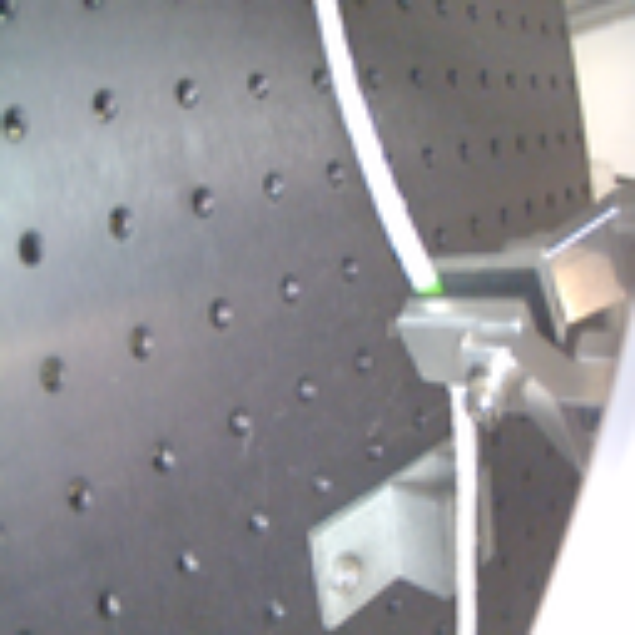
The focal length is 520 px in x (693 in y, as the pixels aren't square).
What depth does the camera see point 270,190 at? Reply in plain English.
Point 270,190 has a depth from the camera of 16.4 cm.

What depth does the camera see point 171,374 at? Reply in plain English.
Point 171,374 has a depth from the camera of 14.1 cm.

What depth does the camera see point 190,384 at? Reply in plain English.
Point 190,384 has a depth from the camera of 14.5 cm.

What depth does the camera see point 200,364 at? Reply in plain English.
Point 200,364 has a depth from the camera of 14.7 cm.

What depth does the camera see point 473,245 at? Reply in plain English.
Point 473,245 has a depth from the camera of 22.2 cm.

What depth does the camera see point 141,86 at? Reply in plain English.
Point 141,86 has a depth from the camera of 13.5 cm.

